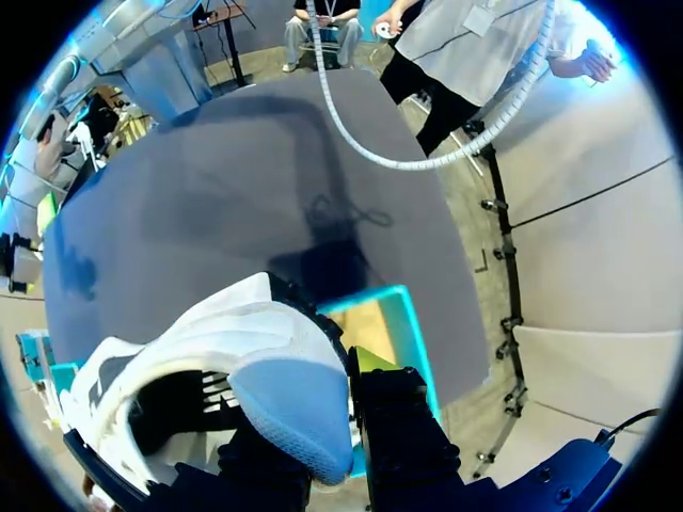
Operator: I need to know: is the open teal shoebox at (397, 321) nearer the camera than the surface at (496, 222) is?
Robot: yes
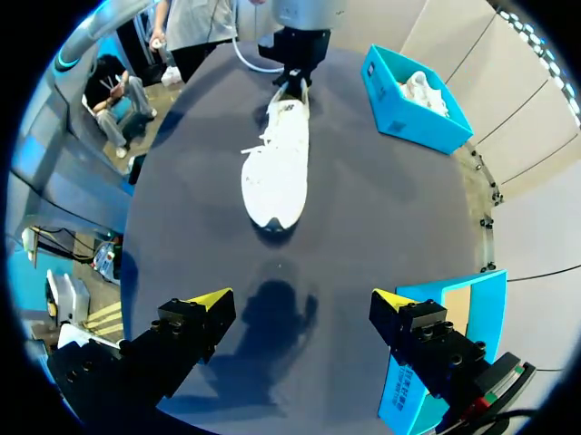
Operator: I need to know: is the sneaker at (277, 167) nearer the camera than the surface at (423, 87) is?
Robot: yes
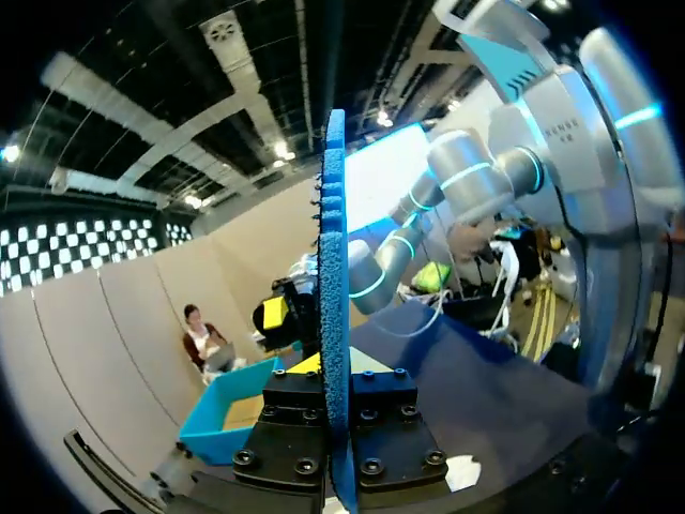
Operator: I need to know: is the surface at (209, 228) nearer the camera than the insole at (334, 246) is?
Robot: no
